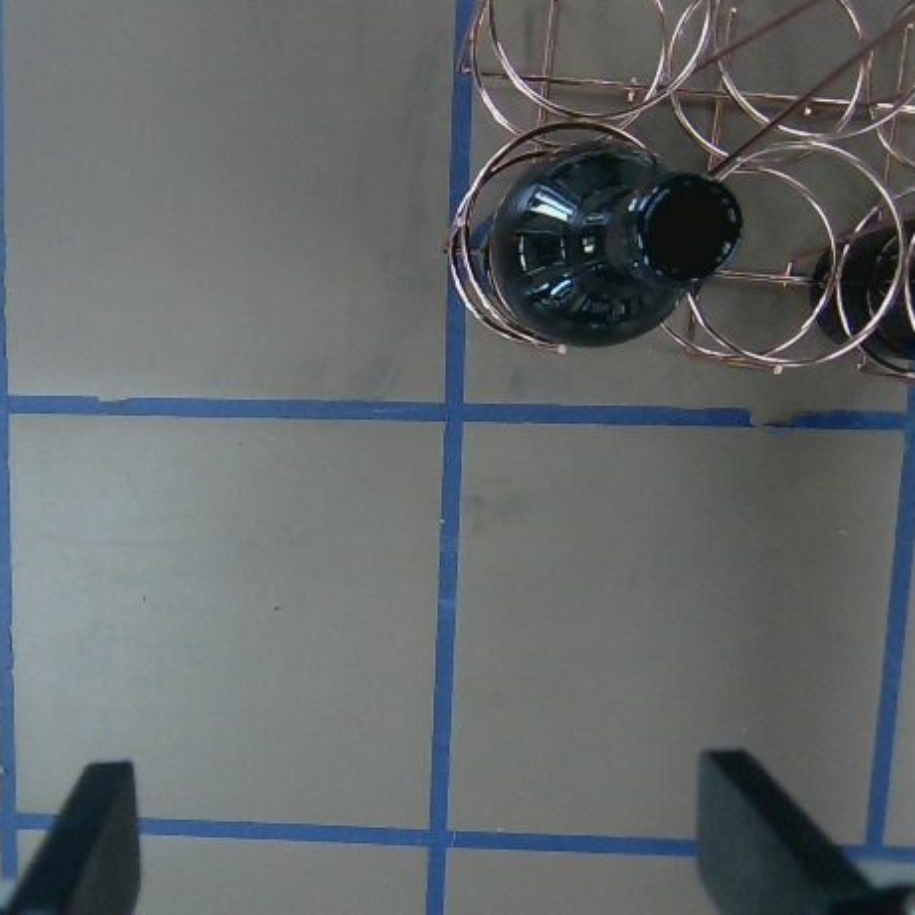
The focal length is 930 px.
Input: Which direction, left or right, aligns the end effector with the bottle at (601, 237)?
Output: Right.
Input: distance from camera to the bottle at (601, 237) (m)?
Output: 0.275 metres.
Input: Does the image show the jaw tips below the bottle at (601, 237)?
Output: Yes.
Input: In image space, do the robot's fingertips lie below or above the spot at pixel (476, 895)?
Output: Above.
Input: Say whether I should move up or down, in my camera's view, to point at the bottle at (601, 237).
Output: Up.
